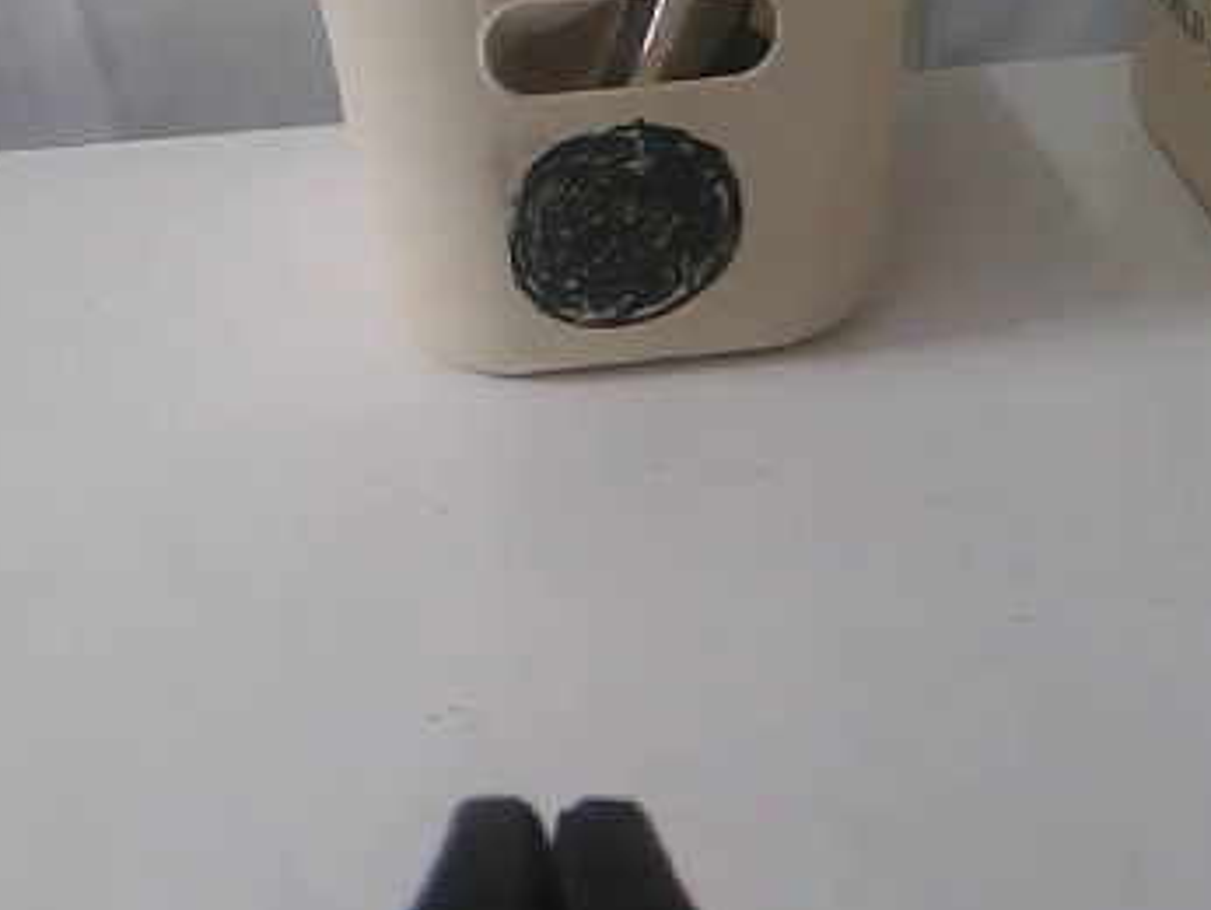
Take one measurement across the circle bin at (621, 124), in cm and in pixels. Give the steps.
Real size ~ 15.7 cm
Edge pixels: (338, 67), (906, 7)
Size in the image = sqrt((906 - 338)**2 + (67 - 7)**2) = 571 px
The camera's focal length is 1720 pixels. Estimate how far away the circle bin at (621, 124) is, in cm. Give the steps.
Distance = focal length * real size / size in the image = 1720 * 15.7 / 571 = 47.3 cm
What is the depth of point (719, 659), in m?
0.406
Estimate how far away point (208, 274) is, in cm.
60.5
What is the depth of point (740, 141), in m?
0.474
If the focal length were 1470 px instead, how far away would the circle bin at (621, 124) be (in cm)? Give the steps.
Distance = focal length * real size / size in the image = 1470 * 15.7 / 571 = 40.4 cm
